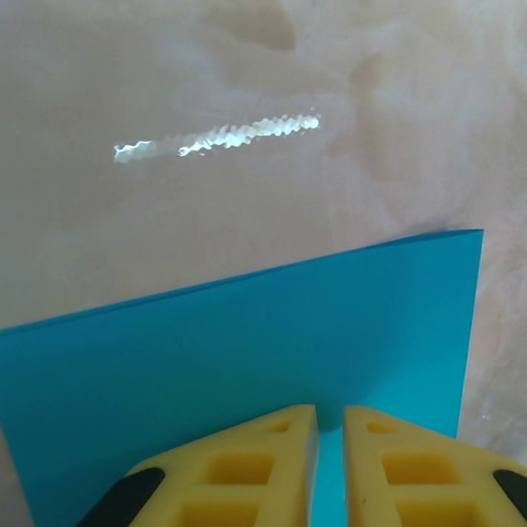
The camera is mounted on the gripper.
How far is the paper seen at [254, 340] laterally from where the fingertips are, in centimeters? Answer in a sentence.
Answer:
The left-right offset of the paper seen at [254, 340] with respect to the end effector is 1.3 cm to the left.
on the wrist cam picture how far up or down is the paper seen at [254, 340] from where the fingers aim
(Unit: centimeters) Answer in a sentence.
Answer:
In the wrist view, the vertical jog that puts the tool tip in line with the paper seen at [254, 340] is 2.6 cm up.
